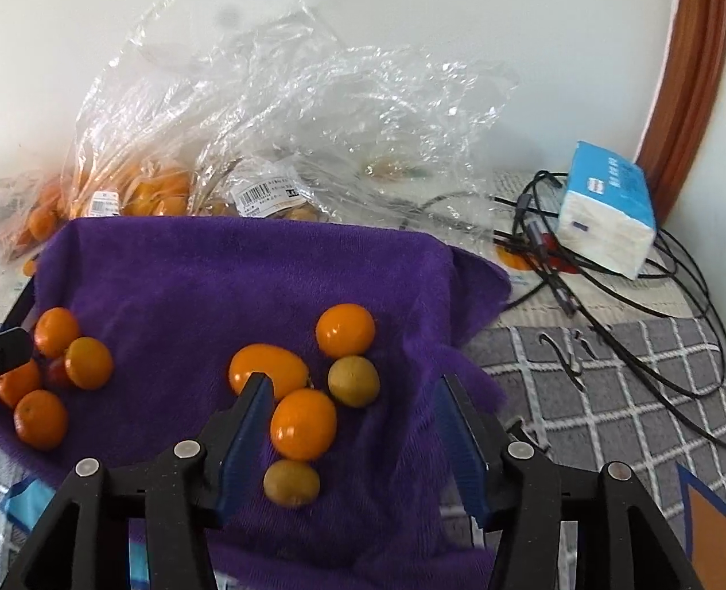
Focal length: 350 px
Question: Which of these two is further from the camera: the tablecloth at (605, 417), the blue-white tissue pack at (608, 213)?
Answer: The more distant is the blue-white tissue pack.

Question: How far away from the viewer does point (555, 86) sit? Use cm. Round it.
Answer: About 29 cm from the camera.

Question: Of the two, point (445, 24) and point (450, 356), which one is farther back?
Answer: Point (445, 24) is further.

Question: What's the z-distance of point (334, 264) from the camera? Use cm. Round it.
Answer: Around 23 cm.

